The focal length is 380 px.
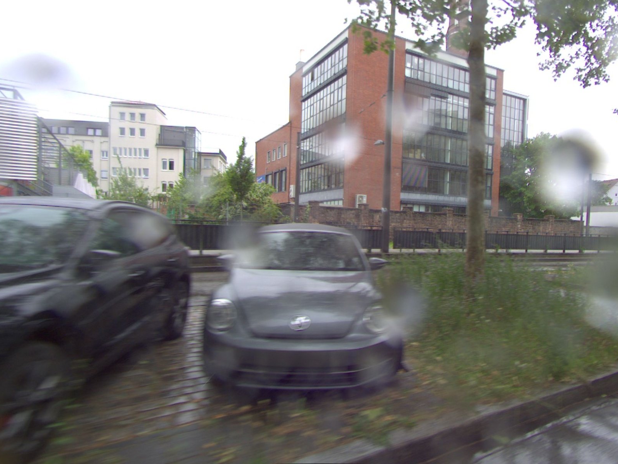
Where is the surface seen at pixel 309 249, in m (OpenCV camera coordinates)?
(0.01, 0.27, 6.11)

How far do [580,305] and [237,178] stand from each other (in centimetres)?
1998

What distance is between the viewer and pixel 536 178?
40372 millimetres

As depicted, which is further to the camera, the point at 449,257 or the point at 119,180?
the point at 119,180

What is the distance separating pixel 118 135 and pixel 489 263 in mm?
81003

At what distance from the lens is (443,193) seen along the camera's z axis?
37.2 m

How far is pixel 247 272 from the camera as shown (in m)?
3.61

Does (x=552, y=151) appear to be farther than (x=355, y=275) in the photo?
Yes

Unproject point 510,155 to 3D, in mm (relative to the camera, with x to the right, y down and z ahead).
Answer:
(25012, -9149, 46388)

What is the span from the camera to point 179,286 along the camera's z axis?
16.9 feet

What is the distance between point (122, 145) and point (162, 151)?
289 inches

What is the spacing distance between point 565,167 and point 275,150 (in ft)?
110

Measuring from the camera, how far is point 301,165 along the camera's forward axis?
136 ft

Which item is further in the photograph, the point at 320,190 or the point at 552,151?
the point at 552,151

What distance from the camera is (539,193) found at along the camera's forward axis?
1782 inches

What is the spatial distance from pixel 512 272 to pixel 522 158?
139ft

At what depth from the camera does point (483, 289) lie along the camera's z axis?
570 centimetres

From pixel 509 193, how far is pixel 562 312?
4282 cm

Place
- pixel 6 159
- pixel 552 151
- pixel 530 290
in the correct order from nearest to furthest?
pixel 530 290, pixel 6 159, pixel 552 151

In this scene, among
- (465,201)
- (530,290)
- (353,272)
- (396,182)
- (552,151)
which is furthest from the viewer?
(552,151)

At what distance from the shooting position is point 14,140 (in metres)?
20.5

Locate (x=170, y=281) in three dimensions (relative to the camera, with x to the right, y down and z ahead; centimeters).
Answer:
(-178, 62, 498)

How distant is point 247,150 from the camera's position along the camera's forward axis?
23546 mm
